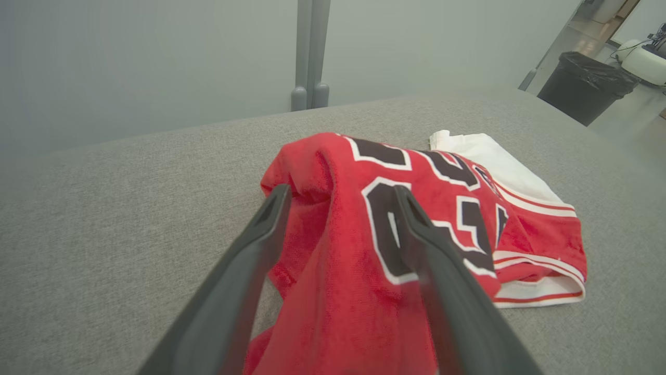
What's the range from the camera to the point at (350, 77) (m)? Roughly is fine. 0.68 m
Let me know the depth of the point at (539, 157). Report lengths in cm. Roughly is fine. 34 cm
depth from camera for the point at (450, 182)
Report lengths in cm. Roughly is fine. 12 cm
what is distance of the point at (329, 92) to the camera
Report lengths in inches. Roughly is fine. 27 in
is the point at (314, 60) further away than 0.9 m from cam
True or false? False
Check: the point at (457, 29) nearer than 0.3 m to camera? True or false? False
